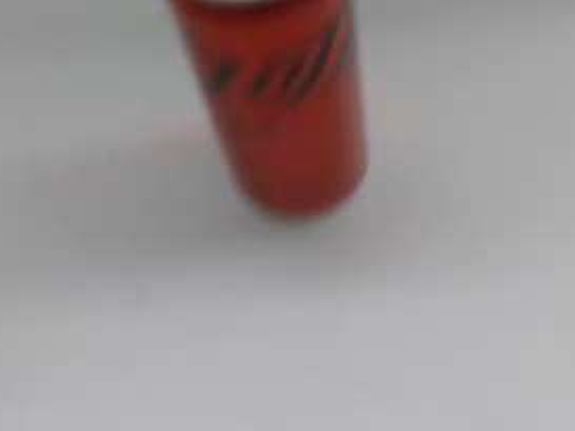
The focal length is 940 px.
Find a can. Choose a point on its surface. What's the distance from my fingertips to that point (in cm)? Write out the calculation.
Where the fingertips would meet: at (333, 334), depth ≈ 11.9 cm
Can: at (268, 30), depth ≈ 24.9 cm
Ahead = object depth - fingertip depth = 24.9 - 11.9 = 13.0 cm
Right of the fingertips ≈ -0.9 cm
Down from the fingertips ≈ -4.5 cm
Straight-line distance = sqrt(ahead^2 + right^2 + down^2) = sqrt(13.0^2 + (-0.9)^2 + (-4.5)^2) = 13.8 cm
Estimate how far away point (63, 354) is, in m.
0.35
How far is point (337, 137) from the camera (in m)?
0.32
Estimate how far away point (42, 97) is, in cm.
41.6
